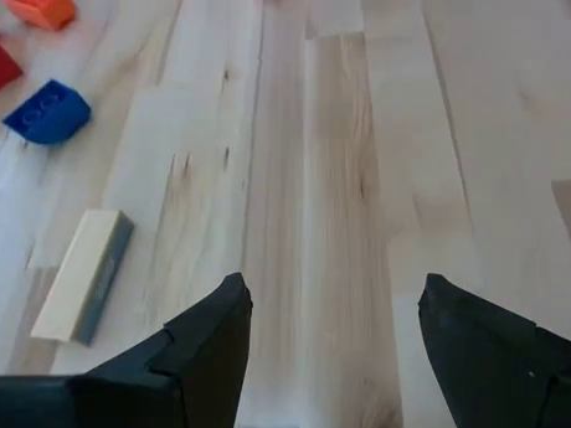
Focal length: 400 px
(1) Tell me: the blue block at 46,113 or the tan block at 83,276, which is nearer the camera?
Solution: tan block
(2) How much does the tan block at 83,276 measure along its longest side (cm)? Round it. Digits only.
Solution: 7
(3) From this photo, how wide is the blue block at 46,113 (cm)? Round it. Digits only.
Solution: 5
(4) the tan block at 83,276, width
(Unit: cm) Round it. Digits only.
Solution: 3
